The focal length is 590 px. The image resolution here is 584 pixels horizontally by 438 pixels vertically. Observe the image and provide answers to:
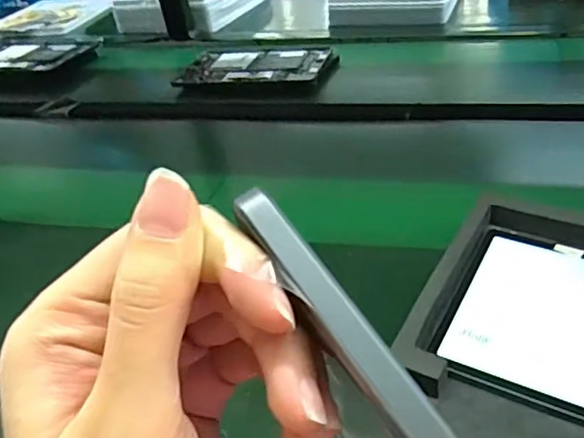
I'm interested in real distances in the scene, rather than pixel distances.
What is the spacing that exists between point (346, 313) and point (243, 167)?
1.292 metres

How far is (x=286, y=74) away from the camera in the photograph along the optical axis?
1.019 m

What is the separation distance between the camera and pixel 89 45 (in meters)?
1.303

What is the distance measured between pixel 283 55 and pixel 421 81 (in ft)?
1.184

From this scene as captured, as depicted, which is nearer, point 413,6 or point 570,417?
point 570,417

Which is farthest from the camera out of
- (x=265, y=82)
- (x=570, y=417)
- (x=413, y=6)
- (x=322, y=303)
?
(x=413, y=6)

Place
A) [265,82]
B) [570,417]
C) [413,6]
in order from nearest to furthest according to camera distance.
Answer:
1. [570,417]
2. [265,82]
3. [413,6]

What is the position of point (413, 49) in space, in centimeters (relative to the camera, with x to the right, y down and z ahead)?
(26.7, -37.2, 127.6)

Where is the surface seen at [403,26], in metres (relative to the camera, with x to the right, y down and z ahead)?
(0.242, -0.419, 1.259)

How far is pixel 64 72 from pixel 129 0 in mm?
301

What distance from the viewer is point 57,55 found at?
51.14 inches

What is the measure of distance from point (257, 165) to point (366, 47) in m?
0.364

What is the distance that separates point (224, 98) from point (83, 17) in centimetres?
74.9

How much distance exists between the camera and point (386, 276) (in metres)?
0.627

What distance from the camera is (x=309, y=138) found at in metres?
1.278

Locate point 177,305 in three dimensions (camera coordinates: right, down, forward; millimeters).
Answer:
(-25, 19, 131)

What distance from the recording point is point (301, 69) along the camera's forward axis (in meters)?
1.027

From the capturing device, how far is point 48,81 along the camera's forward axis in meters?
1.296

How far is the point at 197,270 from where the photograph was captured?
0.443 ft

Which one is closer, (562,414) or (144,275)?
(144,275)

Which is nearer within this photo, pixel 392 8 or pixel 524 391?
pixel 524 391

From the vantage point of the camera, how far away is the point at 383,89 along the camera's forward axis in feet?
4.399

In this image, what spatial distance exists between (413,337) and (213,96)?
71.6 cm
